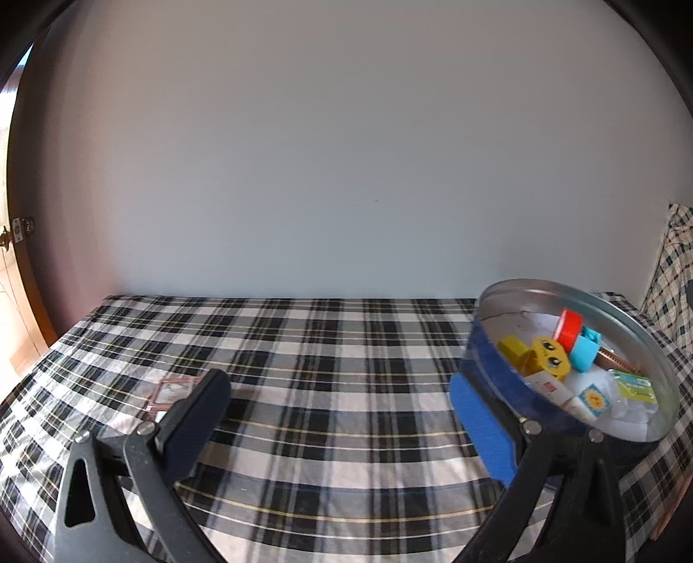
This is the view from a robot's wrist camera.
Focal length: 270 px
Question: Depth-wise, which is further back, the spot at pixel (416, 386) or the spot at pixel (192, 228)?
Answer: the spot at pixel (192, 228)

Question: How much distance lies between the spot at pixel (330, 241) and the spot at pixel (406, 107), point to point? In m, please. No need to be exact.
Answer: 0.21 metres

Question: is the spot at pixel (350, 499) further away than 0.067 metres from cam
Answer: yes

